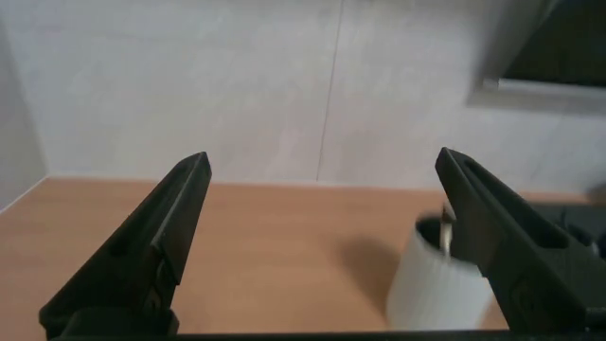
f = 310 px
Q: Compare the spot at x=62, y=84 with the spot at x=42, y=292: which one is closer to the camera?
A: The spot at x=42, y=292
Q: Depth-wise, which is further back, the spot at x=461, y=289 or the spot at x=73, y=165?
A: The spot at x=73, y=165
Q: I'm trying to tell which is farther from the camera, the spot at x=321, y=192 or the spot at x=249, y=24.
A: The spot at x=321, y=192
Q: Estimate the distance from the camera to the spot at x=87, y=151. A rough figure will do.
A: 87cm
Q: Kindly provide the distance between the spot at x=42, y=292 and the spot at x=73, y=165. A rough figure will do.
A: 48cm
